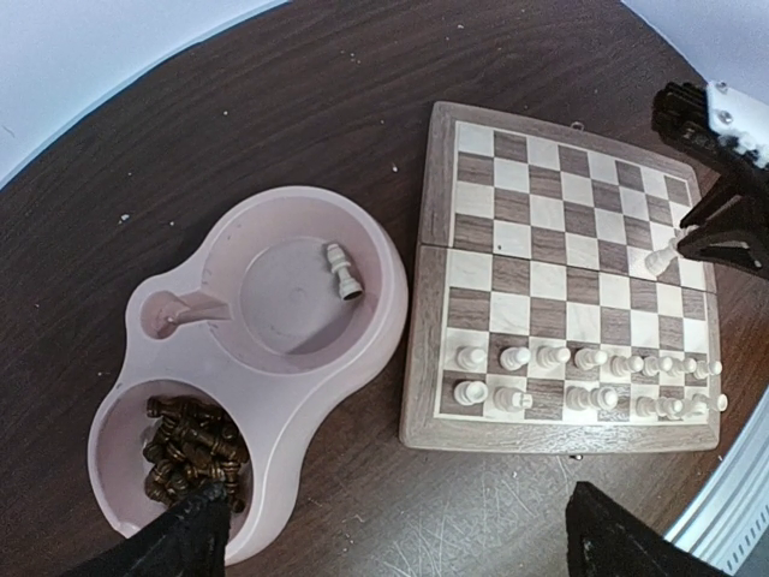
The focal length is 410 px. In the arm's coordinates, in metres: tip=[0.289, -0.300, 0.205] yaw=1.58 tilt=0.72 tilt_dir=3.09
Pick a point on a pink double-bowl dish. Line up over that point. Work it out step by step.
Pink double-bowl dish: pixel (246, 329)
Going straight down, the gripper lands at: (384, 451)
Offset right in the image: about -0.102 m
Offset up in the image: about 0.083 m
Image right, in the arm's axes = (cos(yaw), sin(yaw)) = (cos(1.58), sin(1.58)) = (-0.009, 1.000)
Image up, in the arm's axes = (-sin(yaw), cos(yaw)) = (-1.000, -0.009)
Move = offset right * image right + offset up * image up = -0.102 * (-0.009, 1.000) + 0.083 * (-1.000, -0.009) = (-0.082, -0.103) m
Goal = tip + move = (0.289, -0.300) + (-0.082, -0.103) = (0.207, -0.403) m
Distance to move = sqrt((-0.082)^2 + (-0.103)^2) = 0.132 m
Already lined up (within 0.02 m)? 0.132 >= 0.02, so no
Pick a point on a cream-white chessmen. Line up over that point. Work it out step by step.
Cream-white chessmen: pixel (351, 289)
Going straight down, the gripper lands at: (384, 451)
Offset right in the image: about -0.025 m
Offset up in the image: about 0.112 m
Image right, in the arm's axes = (cos(yaw), sin(yaw)) = (cos(1.58), sin(1.58)) = (-0.009, 1.000)
Image up, in the arm's axes = (-sin(yaw), cos(yaw)) = (-1.000, -0.009)
Move = offset right * image right + offset up * image up = -0.025 * (-0.009, 1.000) + 0.112 * (-1.000, -0.009) = (-0.112, -0.026) m
Goal = tip + move = (0.289, -0.300) + (-0.112, -0.026) = (0.177, -0.326) m
Distance to move = sqrt((-0.112)^2 + (-0.026)^2) = 0.115 m
Already lined up (within 0.02 m)? 0.115 >= 0.02, so no
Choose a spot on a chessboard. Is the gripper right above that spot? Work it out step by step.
Chessboard: pixel (546, 215)
Going straight down, the gripper lands at: (384, 451)
Offset right in the image: about 0.127 m
Offset up in the image: about 0.178 m
Image right, in the arm's axes = (cos(yaw), sin(yaw)) = (cos(1.58), sin(1.58)) = (-0.009, 1.000)
Image up, in the arm's axes = (-sin(yaw), cos(yaw)) = (-1.000, -0.009)
Move = offset right * image right + offset up * image up = 0.127 * (-0.009, 1.000) + 0.178 * (-1.000, -0.009) = (-0.179, 0.125) m
Goal = tip + move = (0.289, -0.300) + (-0.179, 0.125) = (0.110, -0.175) m
Distance to move = sqrt((-0.179)^2 + 0.125^2) = 0.218 m
Lined up (within 0.02 m)? 0.218 >= 0.02, so no
